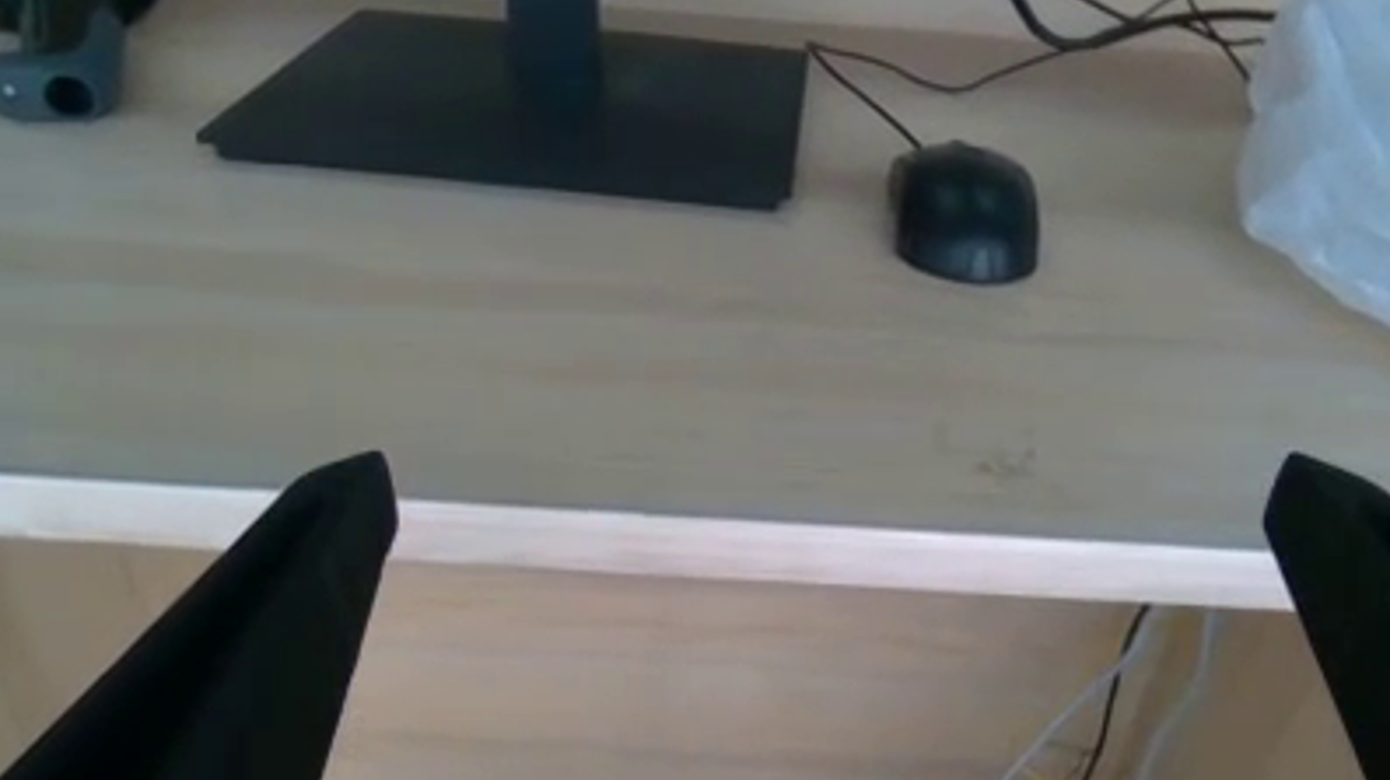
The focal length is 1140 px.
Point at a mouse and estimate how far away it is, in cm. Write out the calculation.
Pixel: (961, 187)
Edge pixels: (894, 215), (1038, 215)
Apparent size = 1038 - 894 = 144 px
True size ~ 4.8 cm
Distance from the camera = focal length * true size / apparent size = 1140 * 4.8 / 144 = 38.0 cm
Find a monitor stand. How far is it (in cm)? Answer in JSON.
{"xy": [526, 99], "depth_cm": 46.4}
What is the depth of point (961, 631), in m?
0.876
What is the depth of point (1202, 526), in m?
0.278
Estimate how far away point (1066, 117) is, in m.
0.524
